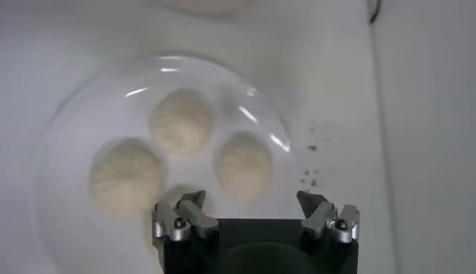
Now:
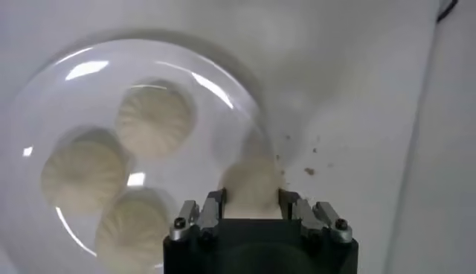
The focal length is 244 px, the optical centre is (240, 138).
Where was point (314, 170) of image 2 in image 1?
[316, 147]
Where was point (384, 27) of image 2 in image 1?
[337, 30]
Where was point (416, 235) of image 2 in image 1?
[405, 182]
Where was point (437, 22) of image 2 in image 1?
[370, 24]
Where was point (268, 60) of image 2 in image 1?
[260, 64]
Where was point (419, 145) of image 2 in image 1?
[386, 113]
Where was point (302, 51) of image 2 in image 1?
[284, 54]
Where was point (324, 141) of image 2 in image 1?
[317, 121]
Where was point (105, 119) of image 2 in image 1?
[136, 128]
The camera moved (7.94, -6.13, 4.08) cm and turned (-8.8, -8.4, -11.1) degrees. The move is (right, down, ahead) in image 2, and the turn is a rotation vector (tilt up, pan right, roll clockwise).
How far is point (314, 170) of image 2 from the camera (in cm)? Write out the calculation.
In image 1: (316, 147)
Lens distortion: small
With the camera's turn undone = (316, 147) rotated by (8.8, 8.4, 11.1) degrees = (358, 128)
Disparity in x = 358 - 314 = 44 px
Pixels from centre = 358 - 240 = 118 px
Depth = (focal length * move right - pixels from centre * move ahead) / disparity = (244 * 7.94 - 118 * 4.08) / 44 = (1937.36 - 481.44) / 44 = 1455.92 / 44 = 33.1 cm
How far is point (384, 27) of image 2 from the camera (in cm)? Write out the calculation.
In image 1: (337, 30)
Lens distortion: small
With the camera's turn undone = (337, 30) rotated by (8.8, 8.4, 11.1) degrees = (419, -1)
Disparity in x = 419 - 384 = 35 px
Pixels from centre = 419 - 240 = 179 px
Depth = (focal length * move right - pixels from centre * move ahead) / disparity = (244 * 7.94 - 179 * 4.08) / 35 = (1937.36 - 730.32) / 35 = 1207.04 / 35 = 34.5 cm
